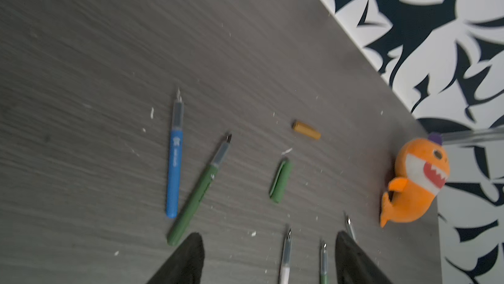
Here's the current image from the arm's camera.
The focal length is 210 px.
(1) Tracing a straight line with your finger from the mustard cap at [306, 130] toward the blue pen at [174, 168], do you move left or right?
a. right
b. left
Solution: b
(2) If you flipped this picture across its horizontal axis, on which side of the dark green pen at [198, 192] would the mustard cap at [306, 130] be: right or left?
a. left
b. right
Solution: b
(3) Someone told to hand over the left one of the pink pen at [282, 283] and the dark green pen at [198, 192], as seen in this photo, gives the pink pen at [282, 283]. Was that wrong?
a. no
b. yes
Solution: b
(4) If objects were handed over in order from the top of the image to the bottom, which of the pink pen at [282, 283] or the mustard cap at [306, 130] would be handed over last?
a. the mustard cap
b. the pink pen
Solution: b
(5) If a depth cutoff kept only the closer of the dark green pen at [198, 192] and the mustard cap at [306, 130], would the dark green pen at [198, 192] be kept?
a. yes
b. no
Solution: a
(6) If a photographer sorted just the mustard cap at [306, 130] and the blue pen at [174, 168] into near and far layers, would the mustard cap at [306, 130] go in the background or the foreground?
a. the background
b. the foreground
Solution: a
